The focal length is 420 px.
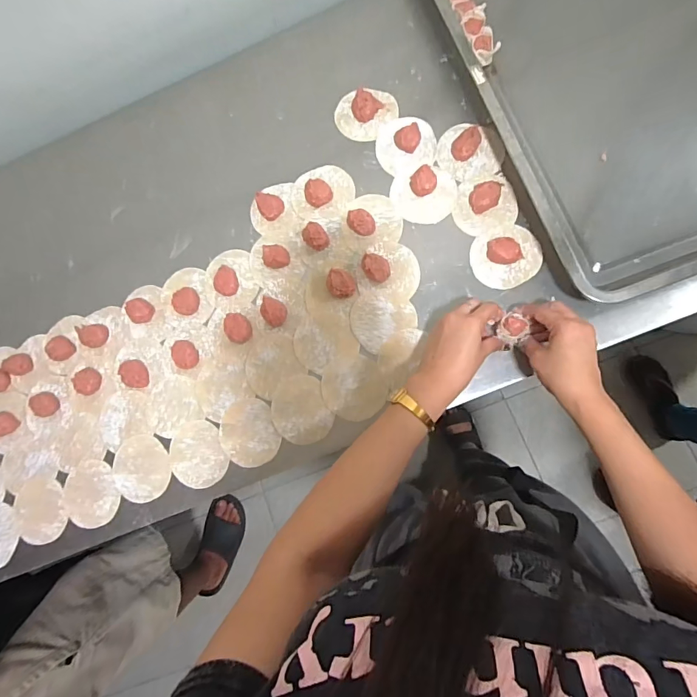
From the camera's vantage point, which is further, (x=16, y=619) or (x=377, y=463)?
(x=16, y=619)

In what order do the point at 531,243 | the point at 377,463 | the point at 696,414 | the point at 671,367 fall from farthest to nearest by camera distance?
the point at 671,367 > the point at 696,414 > the point at 531,243 > the point at 377,463

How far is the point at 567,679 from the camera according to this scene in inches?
7.06

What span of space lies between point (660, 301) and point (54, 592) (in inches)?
41.23

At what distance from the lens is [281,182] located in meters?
0.594

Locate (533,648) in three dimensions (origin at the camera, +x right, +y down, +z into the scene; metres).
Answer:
(0.081, 0.131, 0.191)

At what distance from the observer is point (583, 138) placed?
700 mm

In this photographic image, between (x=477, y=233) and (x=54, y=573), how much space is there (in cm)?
92.5

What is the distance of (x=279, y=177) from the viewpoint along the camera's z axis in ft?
1.955

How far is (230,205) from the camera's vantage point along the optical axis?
0.595 meters

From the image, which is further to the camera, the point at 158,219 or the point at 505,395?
the point at 505,395

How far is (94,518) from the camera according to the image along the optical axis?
0.565 m

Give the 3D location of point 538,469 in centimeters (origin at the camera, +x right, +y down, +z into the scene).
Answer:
(53.8, 33.9, 121.8)

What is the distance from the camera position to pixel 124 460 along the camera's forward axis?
0.568 metres

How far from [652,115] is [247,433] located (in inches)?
29.64

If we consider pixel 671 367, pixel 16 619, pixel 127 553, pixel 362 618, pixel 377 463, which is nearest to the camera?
pixel 362 618

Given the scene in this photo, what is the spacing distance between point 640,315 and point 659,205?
0.473 feet

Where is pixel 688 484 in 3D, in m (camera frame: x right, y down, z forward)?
(0.943, 0.373, 1.199)

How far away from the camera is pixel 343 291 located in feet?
1.774

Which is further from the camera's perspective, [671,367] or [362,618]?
[671,367]

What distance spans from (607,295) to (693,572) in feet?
0.878

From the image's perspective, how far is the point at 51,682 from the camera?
0.673m

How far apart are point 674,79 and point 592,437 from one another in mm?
571
